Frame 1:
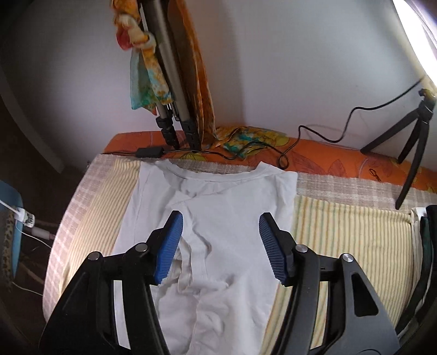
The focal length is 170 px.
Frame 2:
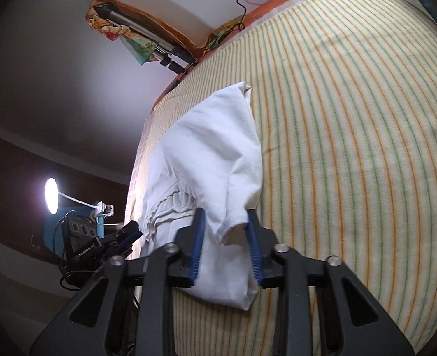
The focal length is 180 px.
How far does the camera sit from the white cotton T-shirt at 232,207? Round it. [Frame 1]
9 inches.

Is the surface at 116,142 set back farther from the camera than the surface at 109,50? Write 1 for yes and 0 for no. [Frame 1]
1

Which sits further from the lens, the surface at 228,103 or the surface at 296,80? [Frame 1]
The surface at 228,103.

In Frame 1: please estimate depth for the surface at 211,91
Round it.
11 inches.

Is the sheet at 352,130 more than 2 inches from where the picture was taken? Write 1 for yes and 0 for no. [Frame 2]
1

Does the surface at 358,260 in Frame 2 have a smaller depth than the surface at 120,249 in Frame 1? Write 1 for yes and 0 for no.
1

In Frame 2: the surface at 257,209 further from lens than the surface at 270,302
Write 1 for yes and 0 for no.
1

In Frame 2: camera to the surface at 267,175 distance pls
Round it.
6 inches.

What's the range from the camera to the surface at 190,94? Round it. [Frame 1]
9 inches.

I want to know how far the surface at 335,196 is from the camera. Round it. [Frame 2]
4 inches.

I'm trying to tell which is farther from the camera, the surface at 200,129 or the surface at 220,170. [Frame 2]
The surface at 200,129.

